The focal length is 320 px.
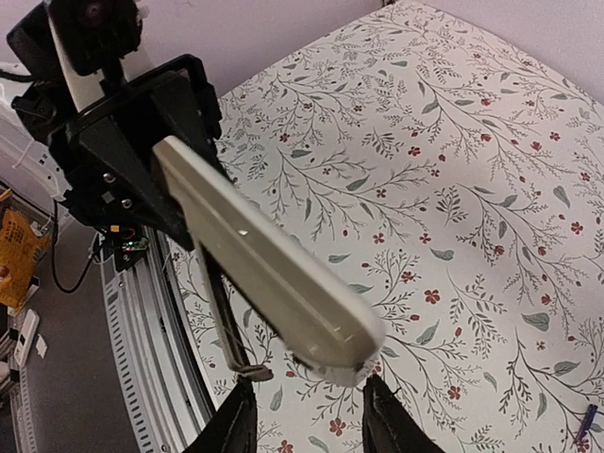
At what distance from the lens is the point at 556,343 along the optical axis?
0.795ft

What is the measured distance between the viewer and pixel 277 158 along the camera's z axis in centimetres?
48.8

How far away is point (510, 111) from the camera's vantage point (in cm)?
38.5

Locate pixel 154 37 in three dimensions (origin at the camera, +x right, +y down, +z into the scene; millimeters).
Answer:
(-300, -377, 526)

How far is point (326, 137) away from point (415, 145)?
5.38 inches

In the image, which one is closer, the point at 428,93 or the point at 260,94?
the point at 428,93

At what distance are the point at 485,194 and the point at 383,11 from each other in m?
0.53

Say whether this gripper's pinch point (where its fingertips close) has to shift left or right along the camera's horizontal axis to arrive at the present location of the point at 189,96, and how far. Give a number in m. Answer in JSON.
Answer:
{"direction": "left", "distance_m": 0.062}

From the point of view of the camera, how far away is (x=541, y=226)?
0.30 metres

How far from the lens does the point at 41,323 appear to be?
0.52 meters

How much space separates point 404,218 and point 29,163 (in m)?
0.53

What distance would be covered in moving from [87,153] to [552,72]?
629 mm

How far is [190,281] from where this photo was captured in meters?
0.43

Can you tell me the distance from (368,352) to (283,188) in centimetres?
39.0

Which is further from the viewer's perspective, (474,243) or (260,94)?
(260,94)

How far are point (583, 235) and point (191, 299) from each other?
510mm

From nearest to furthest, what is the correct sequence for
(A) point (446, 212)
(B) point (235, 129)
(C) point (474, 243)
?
1. (C) point (474, 243)
2. (A) point (446, 212)
3. (B) point (235, 129)

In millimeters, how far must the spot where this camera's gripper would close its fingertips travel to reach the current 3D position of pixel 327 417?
250

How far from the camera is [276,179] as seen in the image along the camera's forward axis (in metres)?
0.47

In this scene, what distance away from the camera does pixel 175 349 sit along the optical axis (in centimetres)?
39.1

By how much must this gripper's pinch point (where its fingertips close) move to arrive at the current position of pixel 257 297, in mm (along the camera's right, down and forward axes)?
(-15, -30, 2)

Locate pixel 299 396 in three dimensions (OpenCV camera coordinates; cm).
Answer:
(-0.4, 18.5, 31.3)

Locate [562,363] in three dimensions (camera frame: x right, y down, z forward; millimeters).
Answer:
(261, 141, 231)

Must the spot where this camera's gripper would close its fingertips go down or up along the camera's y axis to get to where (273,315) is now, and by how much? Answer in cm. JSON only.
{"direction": "up", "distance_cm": 2.6}

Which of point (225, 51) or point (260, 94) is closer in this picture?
point (260, 94)

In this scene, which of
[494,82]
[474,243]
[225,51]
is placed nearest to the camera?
[474,243]

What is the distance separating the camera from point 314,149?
1.543 feet
